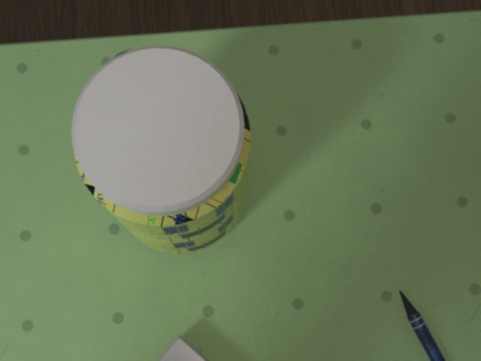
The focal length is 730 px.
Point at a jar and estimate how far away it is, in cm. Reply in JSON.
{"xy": [164, 147], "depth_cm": 29.9}
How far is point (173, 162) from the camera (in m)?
0.298
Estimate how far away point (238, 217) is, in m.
0.431
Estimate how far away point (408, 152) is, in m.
0.449
